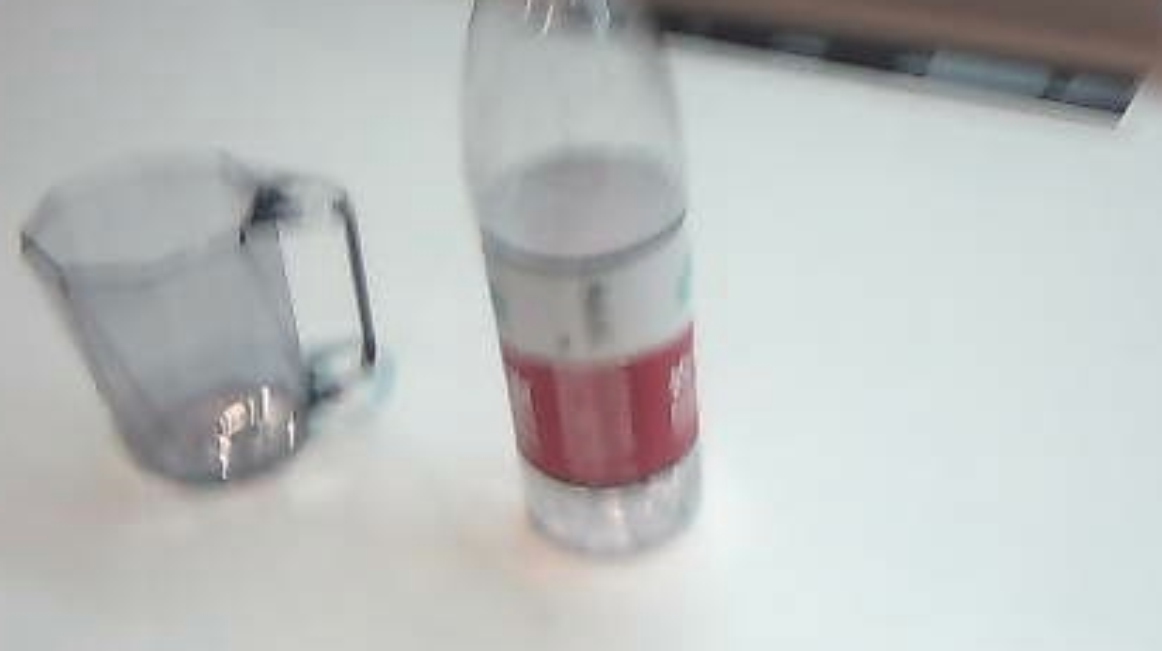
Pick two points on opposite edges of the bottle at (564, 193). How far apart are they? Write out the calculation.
Real span ≈ 5.7 cm
Opposite edges: (475, 203), (680, 181)
Apparent span = √((680 - 475)² + (203 - 181)²) = 206 px
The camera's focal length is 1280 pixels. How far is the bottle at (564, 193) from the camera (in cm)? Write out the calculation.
Depth = focal length · real span / apparent span = 1280 · 5.7 / 206 = 35.4 cm
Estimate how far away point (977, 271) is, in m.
0.565
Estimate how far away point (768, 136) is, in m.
0.666
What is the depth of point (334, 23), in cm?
80.7
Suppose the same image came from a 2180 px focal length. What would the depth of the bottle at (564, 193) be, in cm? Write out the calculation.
Depth = focal length · real span / apparent span = 2180 · 5.7 / 206 = 60.3 cm
